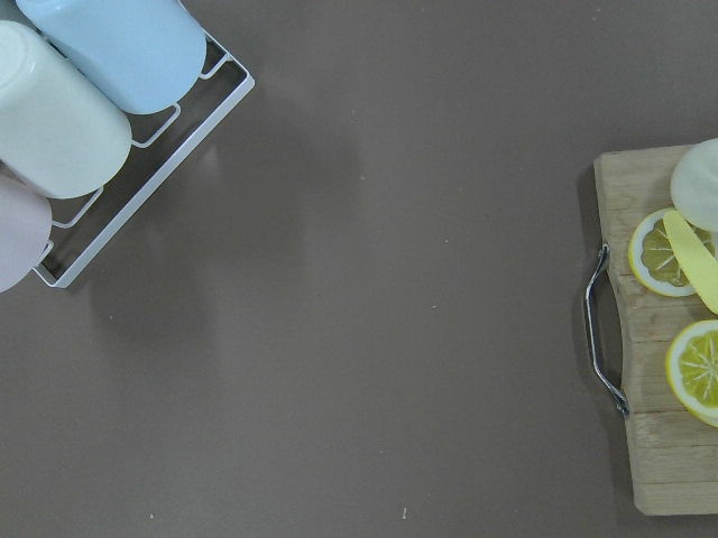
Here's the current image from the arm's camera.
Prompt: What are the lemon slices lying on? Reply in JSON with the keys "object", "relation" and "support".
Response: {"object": "lemon slices", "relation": "on", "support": "wooden cutting board"}

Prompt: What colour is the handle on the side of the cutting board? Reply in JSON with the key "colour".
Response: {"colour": "silver"}

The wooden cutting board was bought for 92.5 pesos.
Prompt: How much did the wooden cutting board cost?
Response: The wooden cutting board cost 92.5 pesos.

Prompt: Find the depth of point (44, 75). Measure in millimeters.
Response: Approx. 269 mm.

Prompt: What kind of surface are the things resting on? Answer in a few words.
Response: A plain grey-brown tabletop

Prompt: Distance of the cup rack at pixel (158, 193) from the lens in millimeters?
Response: Approx. 411 mm.

